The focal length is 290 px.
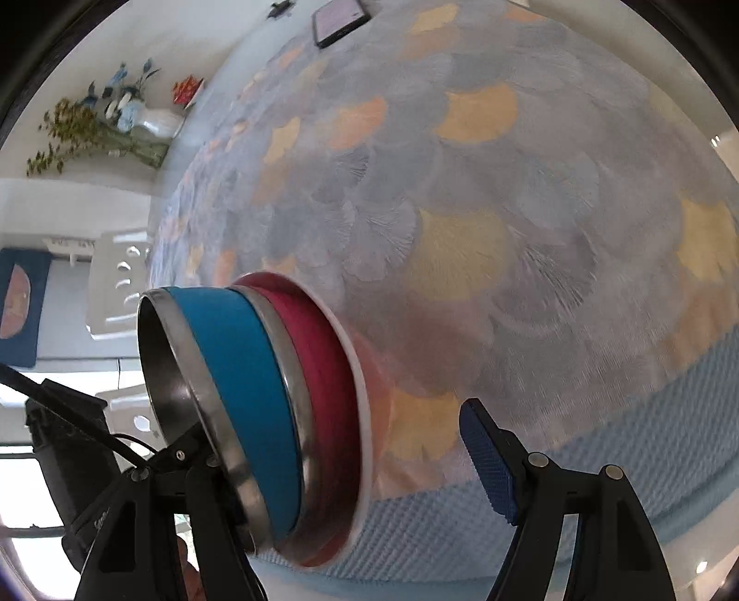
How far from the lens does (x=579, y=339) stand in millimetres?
102

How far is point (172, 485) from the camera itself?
62 millimetres

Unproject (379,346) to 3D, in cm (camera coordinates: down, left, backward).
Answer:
(1.0, -0.5, -15.9)

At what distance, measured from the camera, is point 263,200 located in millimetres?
228

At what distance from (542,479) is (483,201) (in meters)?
0.125

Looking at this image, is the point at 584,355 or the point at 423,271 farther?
the point at 423,271

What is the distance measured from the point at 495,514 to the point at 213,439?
0.461 ft

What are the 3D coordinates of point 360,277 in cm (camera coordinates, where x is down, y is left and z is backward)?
(-3.1, 0.7, -16.7)

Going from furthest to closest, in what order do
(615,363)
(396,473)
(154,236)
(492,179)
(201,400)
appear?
(154,236), (396,473), (492,179), (615,363), (201,400)

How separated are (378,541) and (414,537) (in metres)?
0.031

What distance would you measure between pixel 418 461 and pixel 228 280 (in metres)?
0.235

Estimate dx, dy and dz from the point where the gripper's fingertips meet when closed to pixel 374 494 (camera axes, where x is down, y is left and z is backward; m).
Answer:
(0.069, -0.001, -0.031)

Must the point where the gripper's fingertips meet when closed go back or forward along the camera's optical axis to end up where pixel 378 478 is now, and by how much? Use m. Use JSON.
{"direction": "forward", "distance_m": 0.030}

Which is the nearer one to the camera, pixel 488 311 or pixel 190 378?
pixel 190 378

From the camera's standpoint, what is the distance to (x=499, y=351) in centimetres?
12.3

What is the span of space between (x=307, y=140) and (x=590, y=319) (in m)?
0.239

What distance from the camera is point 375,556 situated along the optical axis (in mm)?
159

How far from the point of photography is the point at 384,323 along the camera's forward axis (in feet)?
0.517

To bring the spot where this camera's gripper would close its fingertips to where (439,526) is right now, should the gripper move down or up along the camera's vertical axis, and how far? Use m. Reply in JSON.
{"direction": "down", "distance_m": 0.081}

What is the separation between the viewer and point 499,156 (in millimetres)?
119

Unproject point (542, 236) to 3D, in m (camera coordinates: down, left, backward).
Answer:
(-0.043, -0.079, -0.111)

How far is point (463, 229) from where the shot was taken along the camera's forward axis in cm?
13.2

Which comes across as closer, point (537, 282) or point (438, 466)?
point (537, 282)

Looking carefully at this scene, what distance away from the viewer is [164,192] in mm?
504

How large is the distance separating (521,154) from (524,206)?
0.104 feet

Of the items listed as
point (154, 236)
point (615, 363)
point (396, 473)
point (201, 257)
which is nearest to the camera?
point (615, 363)

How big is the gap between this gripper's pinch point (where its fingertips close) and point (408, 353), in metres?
0.036
